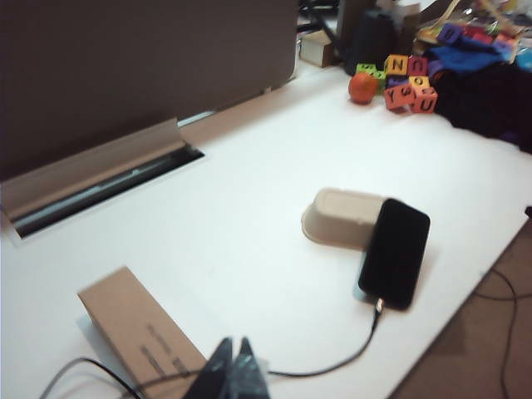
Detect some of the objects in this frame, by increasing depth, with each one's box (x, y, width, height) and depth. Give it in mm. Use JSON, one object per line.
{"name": "brown cardboard box", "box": [78, 267, 127, 132], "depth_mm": 422}
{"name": "black charging cable", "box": [268, 298, 116, 80], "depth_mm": 526}
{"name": "black smartphone", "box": [358, 199, 72, 110], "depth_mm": 549}
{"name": "black cloth", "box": [433, 64, 99, 89], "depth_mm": 905}
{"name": "colorful letter cube", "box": [384, 84, 32, 26], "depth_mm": 968}
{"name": "colorful letter cube", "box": [410, 86, 28, 27], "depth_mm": 971}
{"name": "blue cloth", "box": [426, 36, 79, 39], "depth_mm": 991}
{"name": "orange fruit", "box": [348, 72, 31, 32], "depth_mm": 999}
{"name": "colorful letter cube", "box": [409, 76, 21, 11], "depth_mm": 1023}
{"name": "colorful letter cube", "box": [386, 76, 23, 12], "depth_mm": 1032}
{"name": "colorful letter cube", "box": [407, 56, 21, 20], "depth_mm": 1033}
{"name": "colorful letter cube", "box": [384, 54, 24, 22], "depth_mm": 1037}
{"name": "colorful letter cube", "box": [437, 23, 26, 21], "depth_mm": 1039}
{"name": "colorful letter cube", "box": [472, 32, 21, 13], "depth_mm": 1041}
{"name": "colorful letter cube", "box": [492, 40, 22, 20], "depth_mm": 1052}
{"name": "colorful letter cube", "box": [368, 70, 18, 22], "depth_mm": 1058}
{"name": "colorful letter cube", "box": [463, 25, 23, 13], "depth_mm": 1059}
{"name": "black cylindrical speaker", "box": [344, 10, 53, 66], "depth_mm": 1082}
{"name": "colorful letter cube", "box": [356, 63, 21, 10], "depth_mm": 1105}
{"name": "black charging cable", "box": [473, 269, 59, 130], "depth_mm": 1367}

